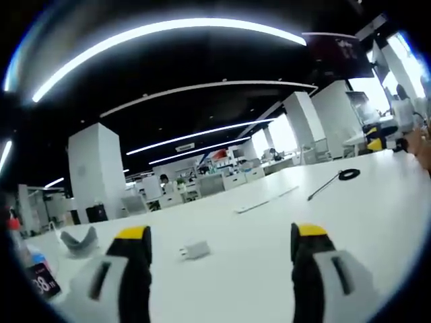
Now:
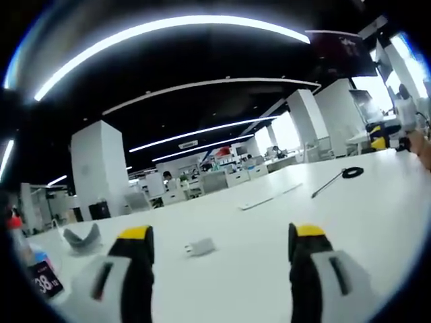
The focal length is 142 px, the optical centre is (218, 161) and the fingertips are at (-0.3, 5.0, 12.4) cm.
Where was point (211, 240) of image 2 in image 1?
[206, 243]
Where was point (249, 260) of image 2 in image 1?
[244, 264]
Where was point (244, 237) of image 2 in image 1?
[240, 241]
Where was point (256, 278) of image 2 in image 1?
[251, 282]
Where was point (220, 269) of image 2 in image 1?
[215, 272]
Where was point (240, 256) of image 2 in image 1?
[235, 260]
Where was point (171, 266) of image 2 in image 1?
[167, 269]
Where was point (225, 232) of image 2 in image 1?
[221, 235]
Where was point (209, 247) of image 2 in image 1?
[204, 250]
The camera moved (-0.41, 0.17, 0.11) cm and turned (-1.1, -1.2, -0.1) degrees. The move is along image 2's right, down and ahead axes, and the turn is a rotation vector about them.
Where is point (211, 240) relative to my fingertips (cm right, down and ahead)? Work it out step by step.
Same point in image 1: (206, 243)
Lens distortion: too large to triangulate
Depth ≈ 26.5 cm
Right of the camera ≈ -1.3 cm
Down from the camera ≈ 16.7 cm
From the fingertips = (right, down, depth) - fingertips = (-1.3, 16.7, 26.5) - (-0.3, 5.0, 12.4) = (-1.0, 11.7, 14.1) cm
Between the fingers? no
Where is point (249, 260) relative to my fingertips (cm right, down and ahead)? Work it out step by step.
Same point in image 1: (244, 264)
Lens distortion: too large to triangulate
Depth ≈ 19.4 cm
Right of the camera ≈ 5.4 cm
Down from the camera ≈ 17.0 cm
From the fingertips = (right, down, depth) - fingertips = (5.4, 17.0, 19.4) - (-0.3, 5.0, 12.4) = (5.7, 12.0, 7.0) cm
Between the fingers? no
